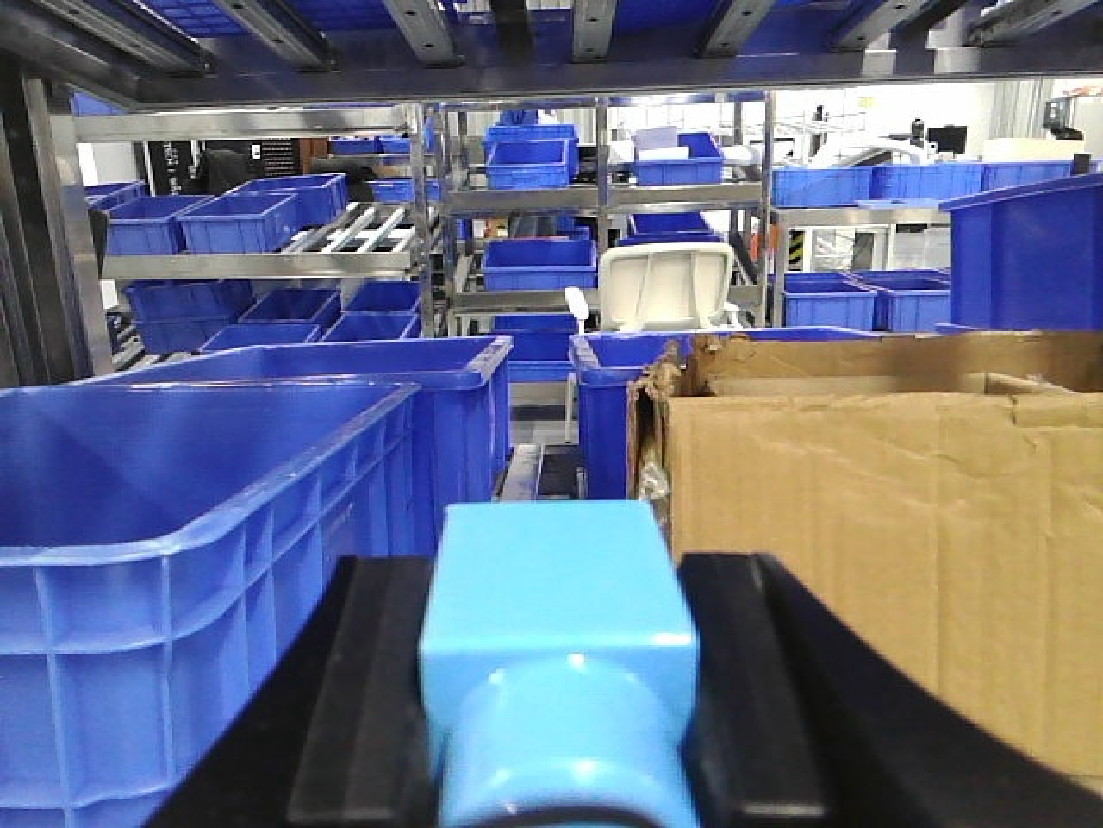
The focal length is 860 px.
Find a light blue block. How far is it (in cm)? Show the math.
Pixel: (560, 639)
Edges: (421, 664), (697, 664)
Apparent size = 697 - 421 = 276 px
Physical size ≈ 2.8 cm
Depth = focal length · physical size / apparent size = 860 · 2.8 / 276 = 8.7 cm
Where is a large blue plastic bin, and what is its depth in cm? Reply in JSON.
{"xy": [1028, 242], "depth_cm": 87.4}
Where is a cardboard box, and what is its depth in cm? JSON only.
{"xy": [928, 495], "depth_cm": 34.5}
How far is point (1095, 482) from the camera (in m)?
0.305
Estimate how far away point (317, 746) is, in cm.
7.6
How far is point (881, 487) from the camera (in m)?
0.349
